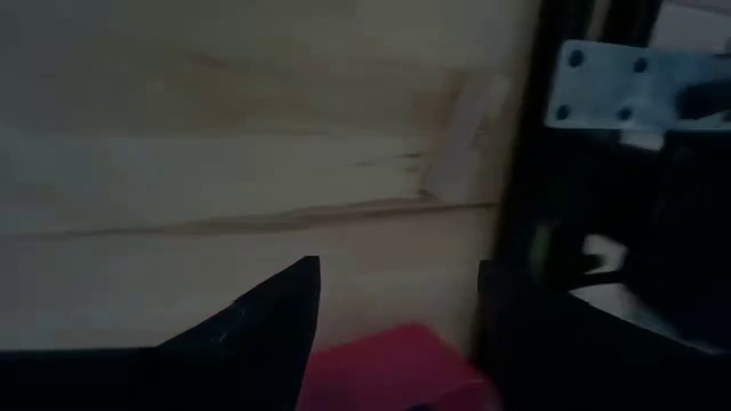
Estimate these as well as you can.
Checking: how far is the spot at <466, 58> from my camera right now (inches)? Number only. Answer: 8.5
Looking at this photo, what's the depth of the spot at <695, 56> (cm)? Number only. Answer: 24.0
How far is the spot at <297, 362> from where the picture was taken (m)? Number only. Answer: 0.088
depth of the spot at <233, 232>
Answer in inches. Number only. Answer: 8.2
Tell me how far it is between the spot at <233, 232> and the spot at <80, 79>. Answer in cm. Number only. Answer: 9.8
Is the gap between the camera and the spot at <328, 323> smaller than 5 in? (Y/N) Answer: N.
